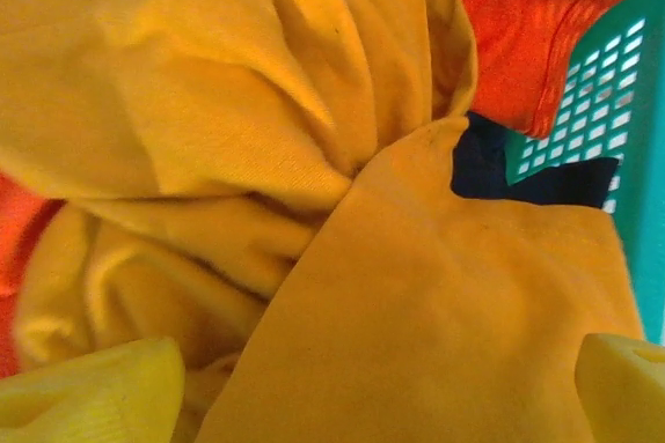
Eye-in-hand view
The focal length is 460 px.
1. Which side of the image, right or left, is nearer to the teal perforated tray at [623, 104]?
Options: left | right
right
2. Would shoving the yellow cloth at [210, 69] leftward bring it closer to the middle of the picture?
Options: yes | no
no
